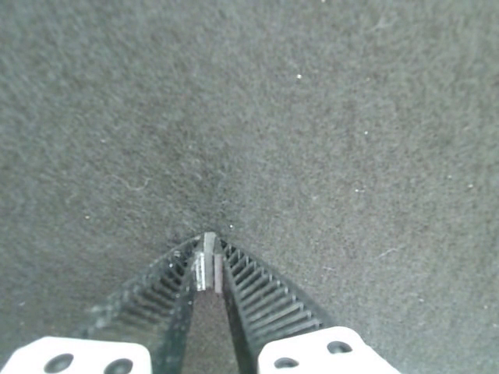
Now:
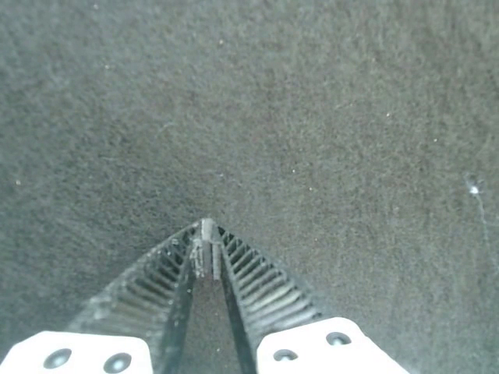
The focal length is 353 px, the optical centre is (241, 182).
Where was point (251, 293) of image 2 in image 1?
moved
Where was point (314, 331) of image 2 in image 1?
on the gripper
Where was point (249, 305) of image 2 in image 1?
moved
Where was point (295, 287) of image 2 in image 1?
on the gripper
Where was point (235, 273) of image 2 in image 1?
on the gripper
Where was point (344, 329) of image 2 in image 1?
on the gripper
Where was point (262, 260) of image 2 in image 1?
on the gripper
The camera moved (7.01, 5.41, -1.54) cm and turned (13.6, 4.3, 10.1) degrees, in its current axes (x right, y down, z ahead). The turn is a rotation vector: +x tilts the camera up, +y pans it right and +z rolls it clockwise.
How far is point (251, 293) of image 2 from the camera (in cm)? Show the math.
Same point in image 1: it moved, so can't triangulate
Estimated depth ≈ 9.6 cm
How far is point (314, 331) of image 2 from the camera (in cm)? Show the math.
Same point in image 1: it moves with the camera, so can't triangulate
Estimated depth ≈ 8.0 cm
